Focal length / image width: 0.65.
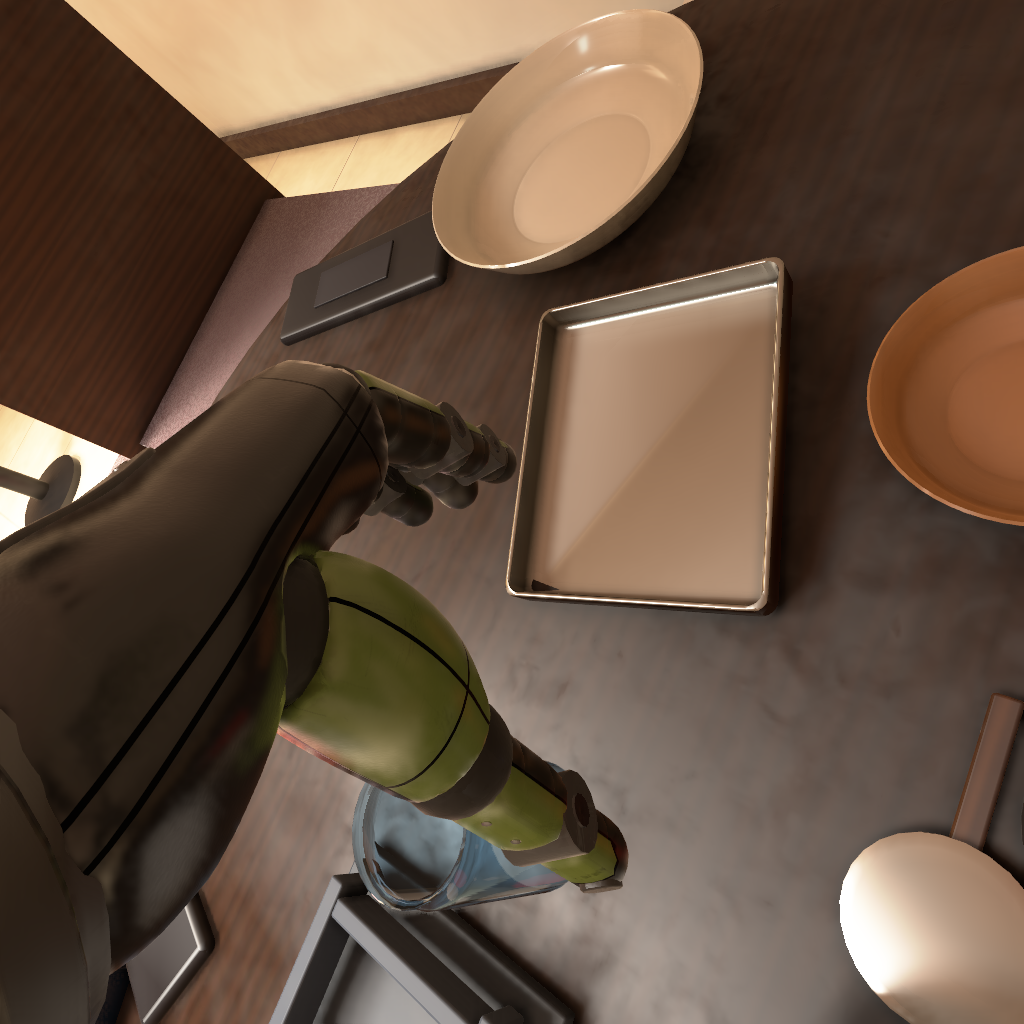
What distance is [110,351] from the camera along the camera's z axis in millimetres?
1108

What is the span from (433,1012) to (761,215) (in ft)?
1.803

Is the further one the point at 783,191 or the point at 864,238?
the point at 783,191

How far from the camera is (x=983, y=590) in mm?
340

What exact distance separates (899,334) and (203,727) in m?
0.411

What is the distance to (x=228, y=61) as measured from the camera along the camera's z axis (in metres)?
2.516

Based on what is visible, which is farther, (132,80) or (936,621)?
(132,80)

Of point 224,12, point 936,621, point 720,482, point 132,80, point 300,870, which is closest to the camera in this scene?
point 936,621

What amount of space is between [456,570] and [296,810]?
22.7 centimetres

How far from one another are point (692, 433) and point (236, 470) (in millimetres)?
384

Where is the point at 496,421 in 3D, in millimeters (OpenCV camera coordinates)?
(-13, -75, 565)

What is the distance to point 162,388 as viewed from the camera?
3.875ft

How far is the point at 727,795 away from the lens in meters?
0.371

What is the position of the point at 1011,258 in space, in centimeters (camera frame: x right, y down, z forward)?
(26.3, -13.3, 35.7)

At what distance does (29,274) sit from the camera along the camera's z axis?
3.296 feet

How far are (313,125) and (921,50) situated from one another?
104.70 inches

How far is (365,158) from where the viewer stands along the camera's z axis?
2467mm

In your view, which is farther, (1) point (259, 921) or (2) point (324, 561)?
(1) point (259, 921)

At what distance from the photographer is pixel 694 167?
545 millimetres

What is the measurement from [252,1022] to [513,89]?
0.813 meters

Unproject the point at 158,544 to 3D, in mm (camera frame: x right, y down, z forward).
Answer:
(-42, 4, 80)

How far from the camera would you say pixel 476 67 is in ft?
6.731

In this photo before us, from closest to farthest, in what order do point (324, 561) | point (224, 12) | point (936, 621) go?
point (324, 561) < point (936, 621) < point (224, 12)
